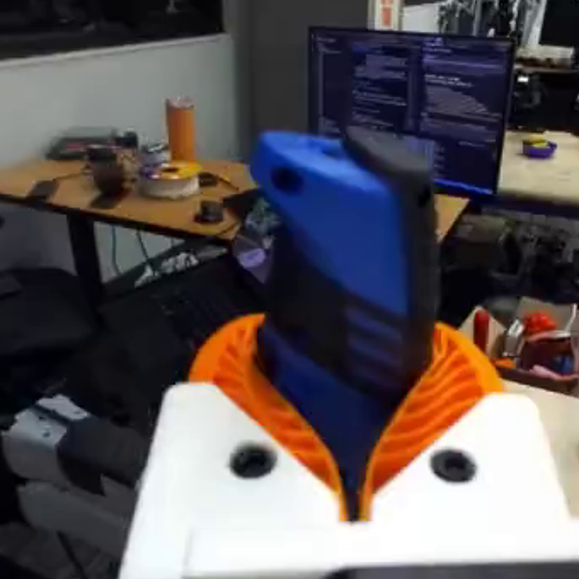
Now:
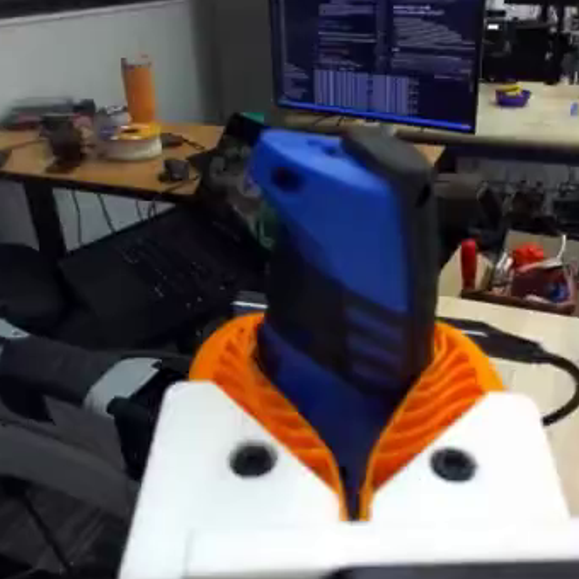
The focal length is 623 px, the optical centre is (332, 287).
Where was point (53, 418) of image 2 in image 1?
[106, 492]
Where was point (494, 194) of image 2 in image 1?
[516, 239]
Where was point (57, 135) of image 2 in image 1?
[100, 169]
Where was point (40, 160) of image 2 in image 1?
[84, 194]
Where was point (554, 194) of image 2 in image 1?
[576, 241]
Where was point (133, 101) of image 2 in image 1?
[174, 140]
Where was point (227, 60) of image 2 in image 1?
[264, 93]
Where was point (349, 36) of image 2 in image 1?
[382, 98]
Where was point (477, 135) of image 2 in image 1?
[500, 191]
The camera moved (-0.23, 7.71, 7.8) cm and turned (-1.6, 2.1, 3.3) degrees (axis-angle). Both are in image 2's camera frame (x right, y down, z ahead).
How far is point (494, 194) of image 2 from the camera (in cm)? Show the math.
Match in image 1: (516, 239)
Lens distortion: small
Corrected for the turn = (516, 239) rotated by (1.6, -2.1, -3.3) degrees = (488, 212)
Shift in y = 212 - 194 = 18 px
Pixels from centre = 212 - 287 = -75 px
Depth = (focal length * move down - pixels from centre * move ahead) / shift = (623 * 7.71 - (-75) * 7.8) / 18 = (4803.33 - (-585)) / 18 = 5388.33 / 18 = 299.4 cm
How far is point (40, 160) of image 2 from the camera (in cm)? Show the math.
Match in image 1: (84, 194)
Lens distortion: small
Corrected for the turn = (84, 194) rotated by (1.6, -2.1, -3.3) degrees = (50, 190)
Shift in y = 190 - 160 = 30 px
Pixels from centre = 190 - 287 = -97 px
Depth = (focal length * move down - pixels from centre * move ahead) / shift = (623 * 7.71 - (-97) * 7.8) / 30 = (4803.33 - (-756.6)) / 30 = 5559.93 / 30 = 185.3 cm
